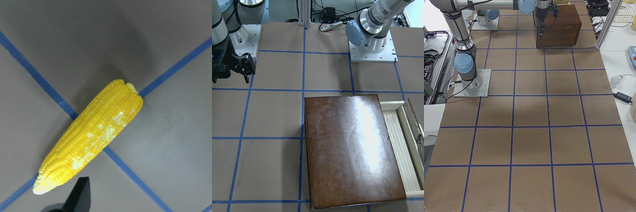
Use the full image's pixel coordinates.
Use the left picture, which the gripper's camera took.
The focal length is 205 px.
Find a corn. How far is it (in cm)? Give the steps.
Pixel: (92, 143)
Endpoints: (33, 193), (133, 87)
Span in the image = √((133 − 33)² + (193 − 87)²) = 146 px
Real span ≈ 18.3 cm
Depth = focal length × real span ÷ span in the image = 205 × 18.3 ÷ 146 = 25.7 cm
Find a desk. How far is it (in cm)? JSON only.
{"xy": [205, 110], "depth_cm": 29.4}
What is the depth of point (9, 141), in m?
0.257
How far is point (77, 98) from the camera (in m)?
0.258
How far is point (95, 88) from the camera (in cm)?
25.9
